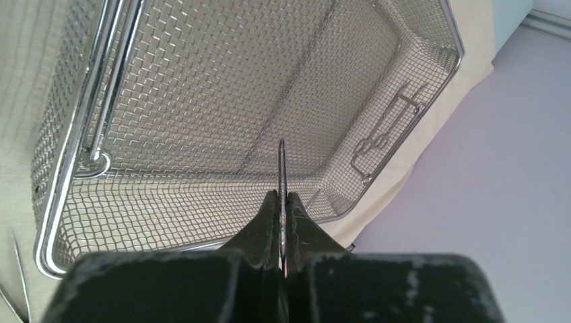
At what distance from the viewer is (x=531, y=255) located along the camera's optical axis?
65.2cm

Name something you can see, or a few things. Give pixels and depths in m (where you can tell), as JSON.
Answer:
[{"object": "mesh tray", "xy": [168, 208]}, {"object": "slim steel instrument", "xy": [281, 158]}, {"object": "beige cloth", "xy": [475, 27], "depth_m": 0.469}]

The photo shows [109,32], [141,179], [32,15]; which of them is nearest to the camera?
[109,32]

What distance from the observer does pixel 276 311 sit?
66mm

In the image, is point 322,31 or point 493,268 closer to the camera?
point 322,31

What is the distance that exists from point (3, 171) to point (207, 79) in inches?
5.14

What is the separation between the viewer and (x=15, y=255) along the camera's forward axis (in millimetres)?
198

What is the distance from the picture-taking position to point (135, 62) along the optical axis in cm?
17.2

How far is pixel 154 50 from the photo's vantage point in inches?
6.87

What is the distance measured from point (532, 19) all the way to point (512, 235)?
49.5 centimetres

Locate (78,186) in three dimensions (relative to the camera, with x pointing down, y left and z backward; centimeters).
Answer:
(1.6, 14.1, -19.4)

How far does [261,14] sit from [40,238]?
18.5cm

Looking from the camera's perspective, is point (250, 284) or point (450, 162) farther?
point (450, 162)

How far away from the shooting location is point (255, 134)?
11.10 inches

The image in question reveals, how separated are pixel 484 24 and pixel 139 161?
1.876 feet

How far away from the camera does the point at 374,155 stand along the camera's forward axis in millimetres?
380

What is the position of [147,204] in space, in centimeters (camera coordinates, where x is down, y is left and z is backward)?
(3.4, 11.4, -23.6)

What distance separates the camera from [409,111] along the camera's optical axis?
0.356m
